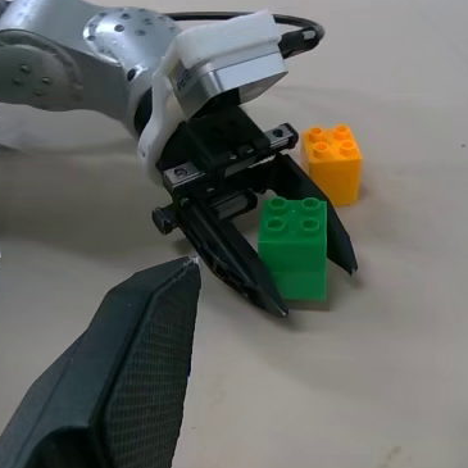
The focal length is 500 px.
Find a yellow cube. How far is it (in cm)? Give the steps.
Pixel: (335, 163)
Edges: (303, 165), (362, 165)
Apparent span = 362 - 303 = 59 px
True span ≈ 3.0 cm
Distance from the camera = focal length · true span / apparent span = 500 · 3.0 / 59 = 25.4 cm
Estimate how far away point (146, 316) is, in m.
0.070
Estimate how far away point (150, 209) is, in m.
0.273
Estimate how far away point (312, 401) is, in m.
0.193
